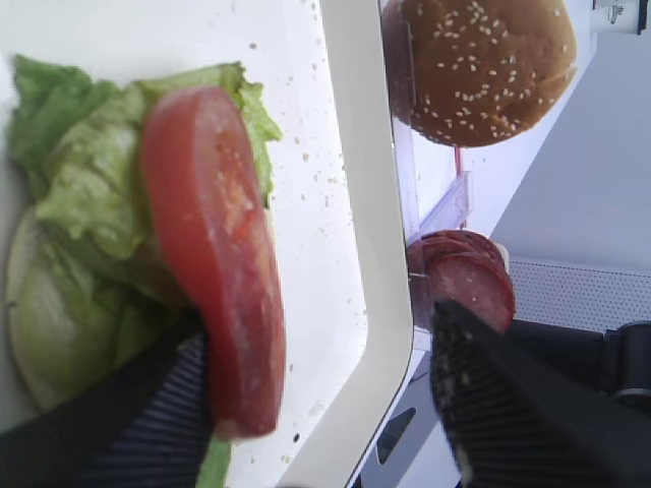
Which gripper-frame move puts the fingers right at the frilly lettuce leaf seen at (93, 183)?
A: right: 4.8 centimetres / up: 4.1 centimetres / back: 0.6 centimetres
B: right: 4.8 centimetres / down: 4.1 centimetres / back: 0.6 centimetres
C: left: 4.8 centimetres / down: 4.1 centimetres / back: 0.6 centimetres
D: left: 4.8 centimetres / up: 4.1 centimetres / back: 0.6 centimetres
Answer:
D
